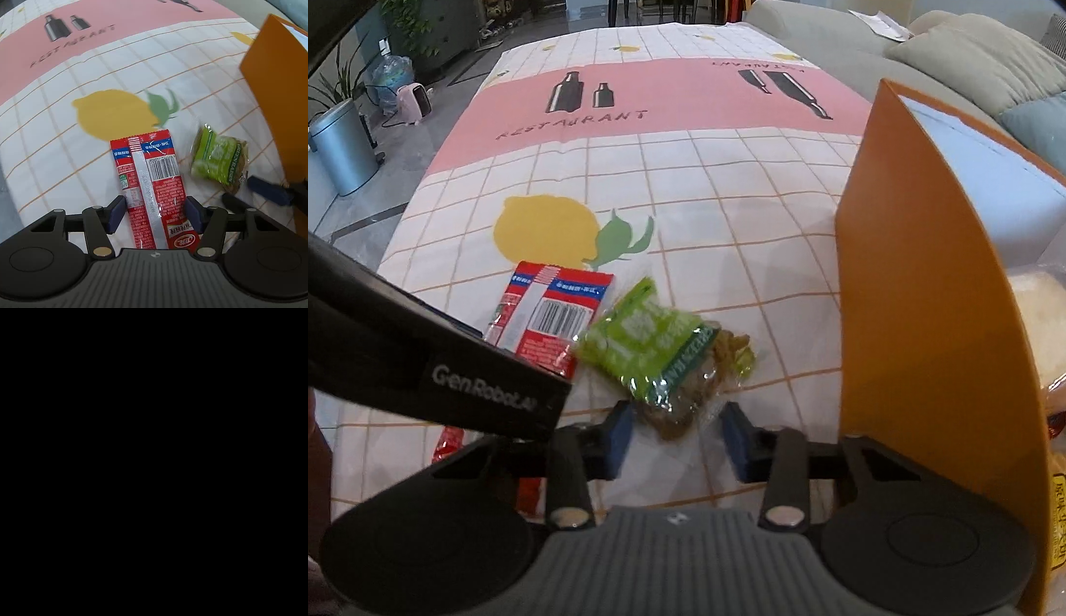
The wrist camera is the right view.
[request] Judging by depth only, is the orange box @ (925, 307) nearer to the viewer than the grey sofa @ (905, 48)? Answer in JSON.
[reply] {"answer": true}
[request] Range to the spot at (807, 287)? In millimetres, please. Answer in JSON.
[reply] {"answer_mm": 213}
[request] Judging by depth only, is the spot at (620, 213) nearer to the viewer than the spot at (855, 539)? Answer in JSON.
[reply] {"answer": false}
